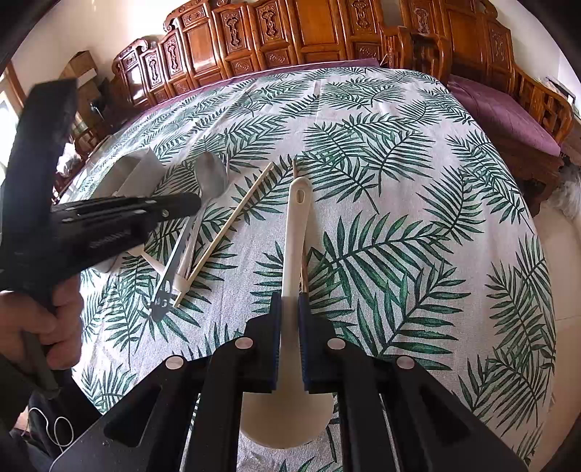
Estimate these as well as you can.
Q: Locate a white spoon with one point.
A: (296, 232)
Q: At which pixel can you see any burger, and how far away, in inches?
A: I can't tell, because I don't see any burger.
